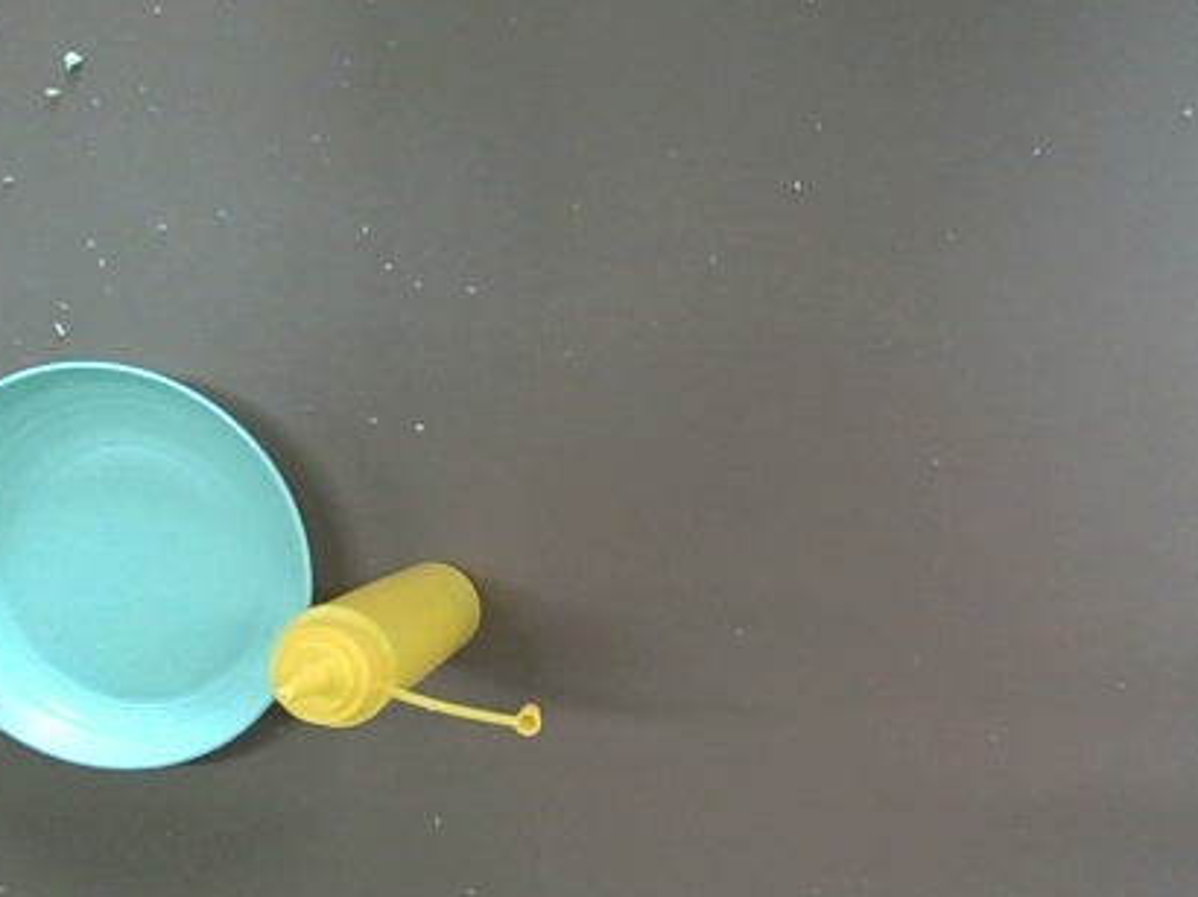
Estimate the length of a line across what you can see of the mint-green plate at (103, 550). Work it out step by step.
Physical size ≈ 19.5 cm
Opposite edges: (29, 743), (171, 382)
Apparent size = √((171 − 29)² + (743 − 382)²) = 388 px
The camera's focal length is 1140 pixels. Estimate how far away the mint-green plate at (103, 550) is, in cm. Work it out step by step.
Depth = focal length × physical size ÷ apparent size = 1140 × 19.5 ÷ 388 = 57.3 cm
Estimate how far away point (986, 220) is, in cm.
53.6
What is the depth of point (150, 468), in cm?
54.9
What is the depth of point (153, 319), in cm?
54.2
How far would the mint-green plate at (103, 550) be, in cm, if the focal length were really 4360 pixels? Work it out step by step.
Depth = focal length × physical size ÷ apparent size = 4360 × 19.5 ÷ 388 = 219.1 cm
